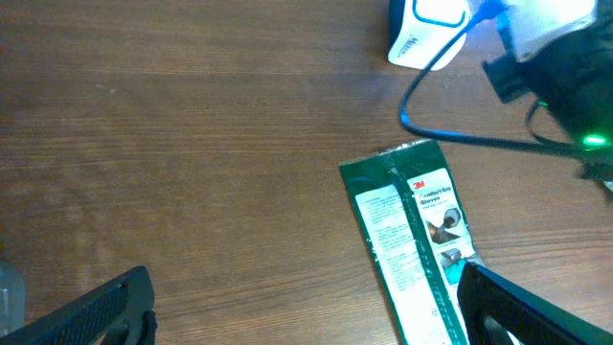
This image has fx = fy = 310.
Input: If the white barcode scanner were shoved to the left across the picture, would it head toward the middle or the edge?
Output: the middle
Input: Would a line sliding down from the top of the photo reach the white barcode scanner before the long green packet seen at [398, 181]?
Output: yes
